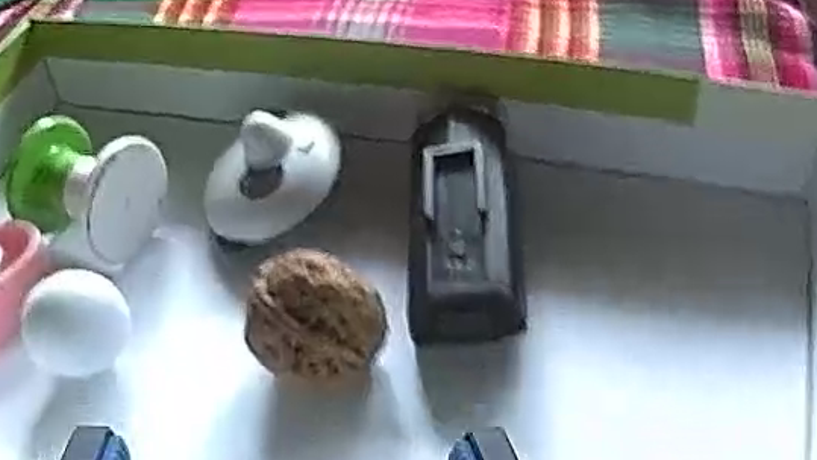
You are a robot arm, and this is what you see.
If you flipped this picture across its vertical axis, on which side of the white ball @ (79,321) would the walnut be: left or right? left
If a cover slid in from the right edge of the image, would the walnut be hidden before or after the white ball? before
